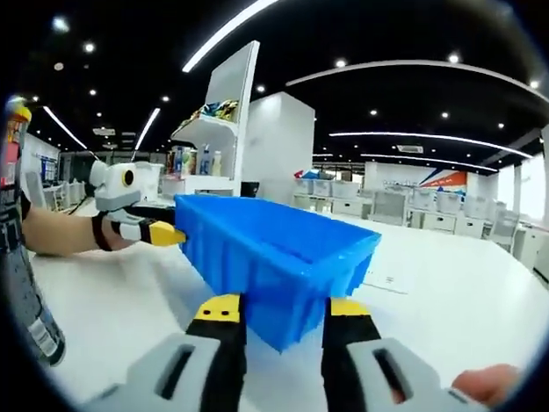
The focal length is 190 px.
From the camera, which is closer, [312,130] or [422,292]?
[422,292]

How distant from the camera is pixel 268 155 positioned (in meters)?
2.914

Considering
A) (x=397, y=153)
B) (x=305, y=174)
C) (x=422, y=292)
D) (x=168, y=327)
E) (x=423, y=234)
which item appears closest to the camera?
(x=168, y=327)

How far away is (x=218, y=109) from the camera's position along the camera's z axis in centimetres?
109.0

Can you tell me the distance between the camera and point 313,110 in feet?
11.673

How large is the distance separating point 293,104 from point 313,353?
357.4cm

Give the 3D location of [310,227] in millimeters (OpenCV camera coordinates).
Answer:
(53, 31, 268)

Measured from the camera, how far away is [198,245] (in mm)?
173

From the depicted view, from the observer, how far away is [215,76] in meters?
1.454

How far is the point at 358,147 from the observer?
5.394 meters

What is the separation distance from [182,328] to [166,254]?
0.215 m

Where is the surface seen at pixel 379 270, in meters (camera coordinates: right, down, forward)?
(0.197, 0.123, 0.296)

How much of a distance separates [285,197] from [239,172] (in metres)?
1.810

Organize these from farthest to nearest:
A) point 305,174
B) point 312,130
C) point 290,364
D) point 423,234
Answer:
point 312,130 > point 305,174 > point 423,234 > point 290,364

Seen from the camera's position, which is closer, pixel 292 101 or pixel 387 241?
pixel 387 241

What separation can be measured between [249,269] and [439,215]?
2.229 m

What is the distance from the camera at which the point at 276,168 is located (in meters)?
2.869

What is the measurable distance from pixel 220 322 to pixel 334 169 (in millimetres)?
6038

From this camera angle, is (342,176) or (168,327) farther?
(342,176)

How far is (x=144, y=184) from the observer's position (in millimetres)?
899

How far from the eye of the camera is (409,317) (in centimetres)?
15.1

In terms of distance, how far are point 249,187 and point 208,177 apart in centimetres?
140.2

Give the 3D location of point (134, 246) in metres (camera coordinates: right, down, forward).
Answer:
(-0.316, 0.090, 0.322)
